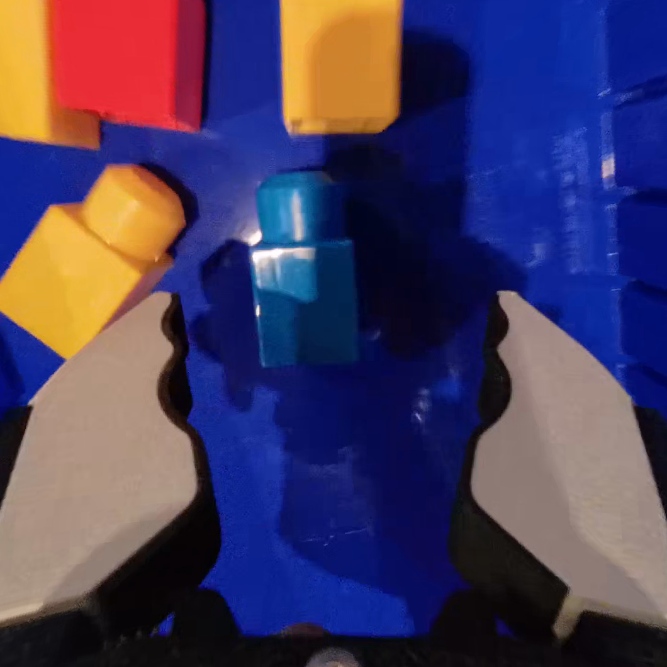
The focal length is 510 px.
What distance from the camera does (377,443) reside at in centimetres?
20.8

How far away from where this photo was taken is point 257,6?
162 mm

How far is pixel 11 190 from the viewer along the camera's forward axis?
178 millimetres

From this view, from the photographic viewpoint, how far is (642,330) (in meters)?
0.18

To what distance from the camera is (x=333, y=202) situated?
0.501 feet

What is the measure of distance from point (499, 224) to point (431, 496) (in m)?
0.12

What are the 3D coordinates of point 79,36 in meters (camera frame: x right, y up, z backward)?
(-0.066, 0.078, -0.133)

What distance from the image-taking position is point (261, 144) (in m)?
0.17

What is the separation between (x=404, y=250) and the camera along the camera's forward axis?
0.607ft

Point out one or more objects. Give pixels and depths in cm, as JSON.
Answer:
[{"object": "red block", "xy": [128, 12], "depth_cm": 13.2}, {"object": "small blue block", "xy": [304, 287], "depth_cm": 15.2}]

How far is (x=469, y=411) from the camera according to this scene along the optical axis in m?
0.20

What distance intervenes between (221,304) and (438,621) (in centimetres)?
15.0

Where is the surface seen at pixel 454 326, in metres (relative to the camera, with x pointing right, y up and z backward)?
(0.047, 0.003, -0.194)
